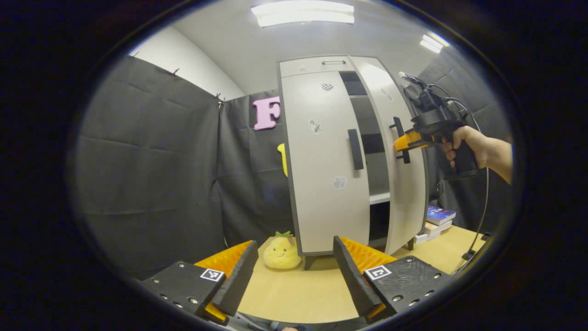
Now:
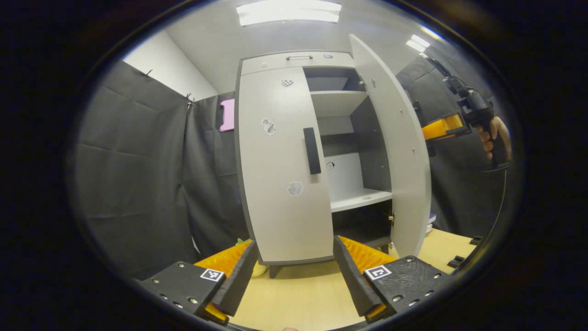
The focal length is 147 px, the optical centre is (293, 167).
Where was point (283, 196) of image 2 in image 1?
[328, 190]
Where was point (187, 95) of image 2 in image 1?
[217, 95]
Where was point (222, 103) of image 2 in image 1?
[254, 103]
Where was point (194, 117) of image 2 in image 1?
[226, 116]
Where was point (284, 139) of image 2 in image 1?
[330, 138]
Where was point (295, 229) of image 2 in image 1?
[337, 220]
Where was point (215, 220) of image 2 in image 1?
[248, 215]
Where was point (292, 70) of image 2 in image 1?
[330, 74]
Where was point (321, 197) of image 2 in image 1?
[362, 191]
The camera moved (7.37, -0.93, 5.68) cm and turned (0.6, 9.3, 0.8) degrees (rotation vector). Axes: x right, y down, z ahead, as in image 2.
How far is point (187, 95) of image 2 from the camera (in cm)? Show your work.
Match in image 1: (217, 95)
Lens distortion: too large to triangulate
Depth by eye ≈ 99.2 cm
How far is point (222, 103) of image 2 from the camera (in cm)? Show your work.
Match in image 1: (254, 103)
Lens distortion: too large to triangulate
Depth by eye ≈ 104.7 cm
